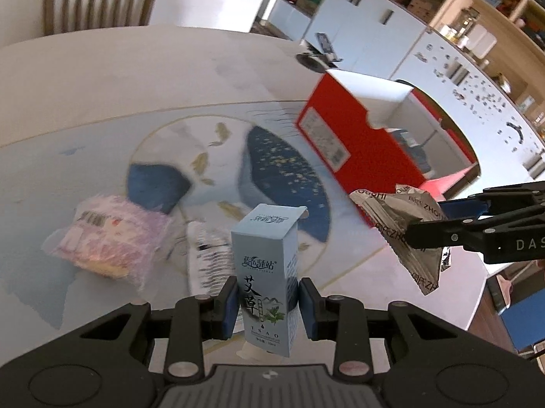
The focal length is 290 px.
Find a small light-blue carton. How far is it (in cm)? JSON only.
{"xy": [268, 270], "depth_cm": 11.8}
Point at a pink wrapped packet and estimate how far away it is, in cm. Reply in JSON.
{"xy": [117, 235], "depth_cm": 19.6}
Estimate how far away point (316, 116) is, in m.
0.390
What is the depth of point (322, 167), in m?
0.389
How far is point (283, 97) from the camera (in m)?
0.477
